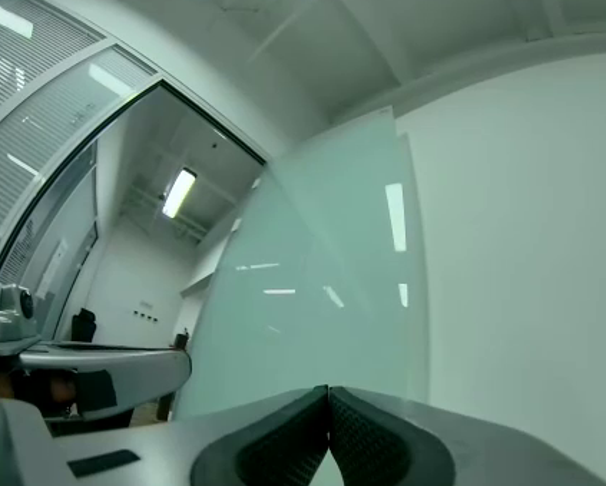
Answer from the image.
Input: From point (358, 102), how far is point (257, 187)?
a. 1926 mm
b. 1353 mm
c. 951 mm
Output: a. 1926 mm
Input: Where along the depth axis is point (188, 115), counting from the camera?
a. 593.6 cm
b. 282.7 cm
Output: b. 282.7 cm
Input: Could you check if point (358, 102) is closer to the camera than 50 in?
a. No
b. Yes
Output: a. No
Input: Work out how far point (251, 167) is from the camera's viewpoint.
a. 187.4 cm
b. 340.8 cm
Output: b. 340.8 cm
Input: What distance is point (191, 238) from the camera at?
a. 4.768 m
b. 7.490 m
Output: a. 4.768 m
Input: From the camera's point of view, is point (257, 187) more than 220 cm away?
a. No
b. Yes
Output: a. No
